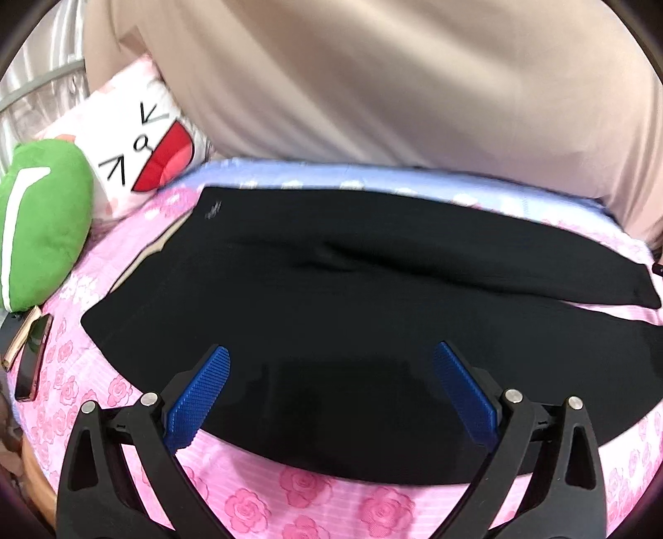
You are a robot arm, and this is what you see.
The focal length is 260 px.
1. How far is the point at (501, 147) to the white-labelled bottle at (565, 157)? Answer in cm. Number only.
Can't see any white-labelled bottle.
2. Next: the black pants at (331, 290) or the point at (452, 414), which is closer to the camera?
point at (452, 414)
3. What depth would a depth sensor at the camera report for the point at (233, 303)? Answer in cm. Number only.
22.7
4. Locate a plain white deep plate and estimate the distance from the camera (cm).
No plain white deep plate in view.
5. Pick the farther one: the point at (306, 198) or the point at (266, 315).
point at (306, 198)
